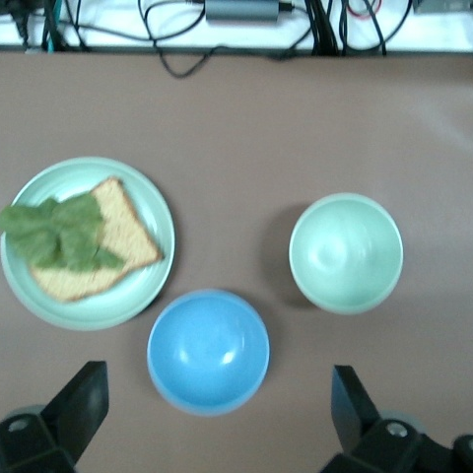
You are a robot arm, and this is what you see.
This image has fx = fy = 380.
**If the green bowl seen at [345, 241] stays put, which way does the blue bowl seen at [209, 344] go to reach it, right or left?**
Right.

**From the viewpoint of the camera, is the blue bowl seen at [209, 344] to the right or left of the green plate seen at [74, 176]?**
Right.

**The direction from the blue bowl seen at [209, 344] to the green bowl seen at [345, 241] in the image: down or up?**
Up.

